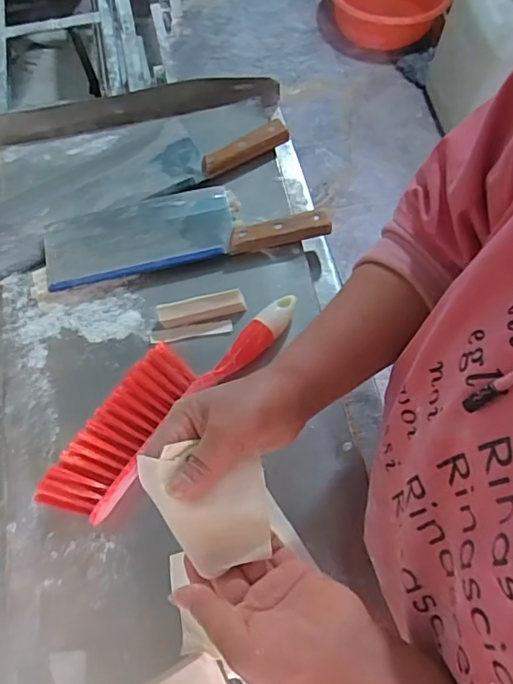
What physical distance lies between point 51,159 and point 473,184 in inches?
22.58

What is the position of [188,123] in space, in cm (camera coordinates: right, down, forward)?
(-9.1, -29.4, 72.2)

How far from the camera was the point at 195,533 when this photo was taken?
35.5cm

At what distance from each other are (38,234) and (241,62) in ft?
5.832

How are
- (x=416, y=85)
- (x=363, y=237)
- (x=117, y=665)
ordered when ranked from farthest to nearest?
(x=416, y=85), (x=363, y=237), (x=117, y=665)

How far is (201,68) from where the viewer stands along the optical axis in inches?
83.65

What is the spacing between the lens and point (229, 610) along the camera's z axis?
323mm

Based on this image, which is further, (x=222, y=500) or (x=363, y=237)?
(x=363, y=237)

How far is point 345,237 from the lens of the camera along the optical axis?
1717 millimetres

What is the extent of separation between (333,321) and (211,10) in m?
2.361

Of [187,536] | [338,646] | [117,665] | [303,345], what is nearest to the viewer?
[338,646]

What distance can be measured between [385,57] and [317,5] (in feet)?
1.408

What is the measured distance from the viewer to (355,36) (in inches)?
80.30

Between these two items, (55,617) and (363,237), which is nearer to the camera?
(55,617)

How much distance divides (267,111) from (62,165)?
0.291 meters

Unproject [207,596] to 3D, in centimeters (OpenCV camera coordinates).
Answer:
(-3.0, 15.8, 33.1)

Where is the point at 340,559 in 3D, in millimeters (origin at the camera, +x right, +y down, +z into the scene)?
(76, 199, 489)

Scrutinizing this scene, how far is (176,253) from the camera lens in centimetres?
62.2

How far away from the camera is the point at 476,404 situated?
26.4 cm

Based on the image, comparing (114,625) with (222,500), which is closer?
(222,500)

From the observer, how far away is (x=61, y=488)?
484 mm

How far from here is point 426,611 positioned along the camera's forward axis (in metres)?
0.332

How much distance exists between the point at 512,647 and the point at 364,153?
1829 millimetres
